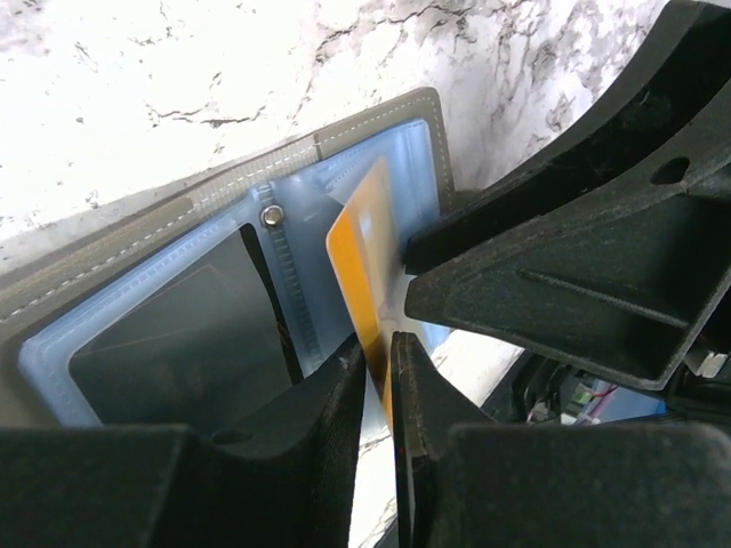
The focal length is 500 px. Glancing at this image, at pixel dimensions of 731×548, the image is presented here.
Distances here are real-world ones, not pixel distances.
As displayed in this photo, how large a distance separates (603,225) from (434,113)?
0.079m

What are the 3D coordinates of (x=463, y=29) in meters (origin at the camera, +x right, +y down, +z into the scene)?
(0.037, -0.092, 0.183)

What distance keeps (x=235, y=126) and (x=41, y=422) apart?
3.09 inches

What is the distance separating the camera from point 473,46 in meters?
0.190

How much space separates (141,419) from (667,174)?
141 mm

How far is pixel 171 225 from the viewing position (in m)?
0.118

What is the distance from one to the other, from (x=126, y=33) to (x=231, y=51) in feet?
0.079

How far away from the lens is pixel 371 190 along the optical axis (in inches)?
5.85

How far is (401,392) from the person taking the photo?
0.096m

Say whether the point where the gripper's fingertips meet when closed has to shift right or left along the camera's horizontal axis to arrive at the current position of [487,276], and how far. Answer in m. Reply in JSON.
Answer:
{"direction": "right", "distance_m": 0.031}

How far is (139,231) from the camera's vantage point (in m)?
0.114

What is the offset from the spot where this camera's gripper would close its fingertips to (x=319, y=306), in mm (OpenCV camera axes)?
(-18, -10, 2)

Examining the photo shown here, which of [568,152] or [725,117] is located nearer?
[725,117]

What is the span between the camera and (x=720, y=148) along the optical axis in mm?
109

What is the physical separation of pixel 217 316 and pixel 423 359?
0.053 m

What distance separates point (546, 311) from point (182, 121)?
112 millimetres

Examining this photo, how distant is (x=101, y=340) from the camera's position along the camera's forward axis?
0.353 feet

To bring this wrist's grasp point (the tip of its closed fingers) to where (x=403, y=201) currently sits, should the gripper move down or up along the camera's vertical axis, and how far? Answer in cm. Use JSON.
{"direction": "up", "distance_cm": 4.5}

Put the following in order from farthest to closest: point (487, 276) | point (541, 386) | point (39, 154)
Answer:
point (541, 386), point (487, 276), point (39, 154)

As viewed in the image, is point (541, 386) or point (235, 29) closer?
point (235, 29)

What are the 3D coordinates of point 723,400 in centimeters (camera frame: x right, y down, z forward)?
(20.4, 7.2, 26.4)

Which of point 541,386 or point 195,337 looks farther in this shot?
point 541,386

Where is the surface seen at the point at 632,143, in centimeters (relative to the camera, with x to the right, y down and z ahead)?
(8.7, -4.3, 15.4)

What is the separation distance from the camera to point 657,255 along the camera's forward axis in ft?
0.437

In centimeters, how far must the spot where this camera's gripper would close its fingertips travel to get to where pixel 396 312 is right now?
1.7

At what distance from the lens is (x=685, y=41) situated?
0.140m

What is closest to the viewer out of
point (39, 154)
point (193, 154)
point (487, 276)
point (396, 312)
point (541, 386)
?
point (39, 154)
